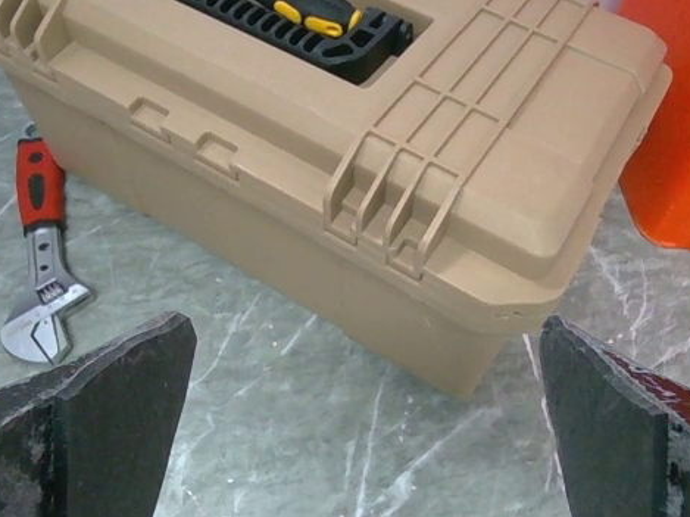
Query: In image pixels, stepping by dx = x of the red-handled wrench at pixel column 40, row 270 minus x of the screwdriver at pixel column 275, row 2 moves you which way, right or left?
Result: Left.
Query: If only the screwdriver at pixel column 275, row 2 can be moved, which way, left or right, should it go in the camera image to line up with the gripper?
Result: Right.
